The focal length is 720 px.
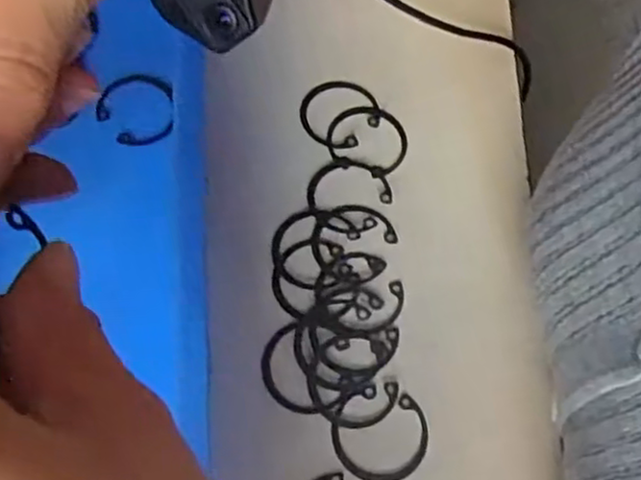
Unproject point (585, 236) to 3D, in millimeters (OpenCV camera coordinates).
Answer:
(89, -1, 241)

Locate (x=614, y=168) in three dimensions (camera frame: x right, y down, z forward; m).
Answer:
(0.095, -0.023, 0.234)

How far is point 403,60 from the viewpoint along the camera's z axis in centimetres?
34.5

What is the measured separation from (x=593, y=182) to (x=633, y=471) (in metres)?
0.092

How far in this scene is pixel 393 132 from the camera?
1.061 feet

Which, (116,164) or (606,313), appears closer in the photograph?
(606,313)

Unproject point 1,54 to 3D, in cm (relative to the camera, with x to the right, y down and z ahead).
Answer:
(-6.5, -3.8, 14.4)

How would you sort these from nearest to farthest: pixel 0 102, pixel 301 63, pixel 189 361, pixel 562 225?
1. pixel 0 102
2. pixel 562 225
3. pixel 189 361
4. pixel 301 63

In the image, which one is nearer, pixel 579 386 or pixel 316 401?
pixel 579 386

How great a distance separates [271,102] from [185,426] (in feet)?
0.478

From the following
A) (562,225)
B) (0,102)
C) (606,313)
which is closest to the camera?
(0,102)

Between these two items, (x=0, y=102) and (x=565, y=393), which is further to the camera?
(x=565, y=393)

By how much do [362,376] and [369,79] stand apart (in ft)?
0.467

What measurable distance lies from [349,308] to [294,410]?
0.150 ft

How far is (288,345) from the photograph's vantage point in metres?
0.282

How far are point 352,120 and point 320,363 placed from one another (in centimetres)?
11.3

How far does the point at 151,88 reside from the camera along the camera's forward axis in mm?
322

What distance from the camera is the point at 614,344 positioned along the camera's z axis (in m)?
0.222

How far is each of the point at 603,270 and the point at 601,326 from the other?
0.018 metres

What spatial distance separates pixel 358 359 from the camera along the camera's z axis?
0.925ft

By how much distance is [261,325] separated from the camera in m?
0.288

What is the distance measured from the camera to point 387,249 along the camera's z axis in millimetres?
301

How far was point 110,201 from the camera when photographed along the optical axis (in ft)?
0.999
